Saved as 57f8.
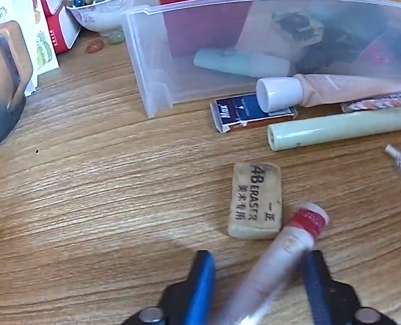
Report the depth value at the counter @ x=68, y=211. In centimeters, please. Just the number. 16.0
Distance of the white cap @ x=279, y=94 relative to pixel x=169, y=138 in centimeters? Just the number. 7.2
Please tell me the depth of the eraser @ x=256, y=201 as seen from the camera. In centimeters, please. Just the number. 13.4
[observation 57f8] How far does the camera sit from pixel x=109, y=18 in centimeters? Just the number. 27.7
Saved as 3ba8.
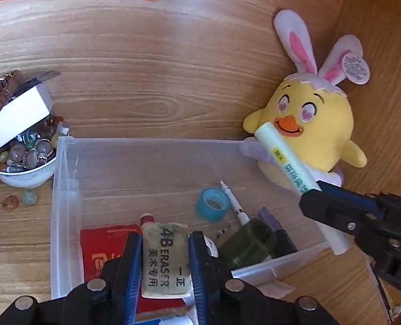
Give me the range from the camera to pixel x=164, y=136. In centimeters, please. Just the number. 37.1
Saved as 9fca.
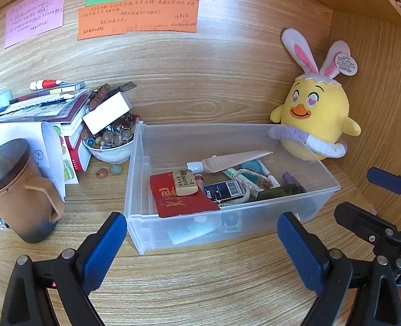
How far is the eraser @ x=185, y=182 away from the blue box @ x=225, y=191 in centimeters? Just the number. 5.6
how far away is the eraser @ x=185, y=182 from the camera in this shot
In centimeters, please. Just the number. 20.9
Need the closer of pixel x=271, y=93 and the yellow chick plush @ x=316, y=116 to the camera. yellow chick plush @ x=316, y=116
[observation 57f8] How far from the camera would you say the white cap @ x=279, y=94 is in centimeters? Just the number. 16.6
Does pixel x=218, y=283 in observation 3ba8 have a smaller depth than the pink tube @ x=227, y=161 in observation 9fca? yep
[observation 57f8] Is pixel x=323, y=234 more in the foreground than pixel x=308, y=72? yep
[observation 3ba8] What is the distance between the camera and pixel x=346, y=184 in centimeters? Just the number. 36.6
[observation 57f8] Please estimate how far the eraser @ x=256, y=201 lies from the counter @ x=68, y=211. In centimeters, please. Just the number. 10.7
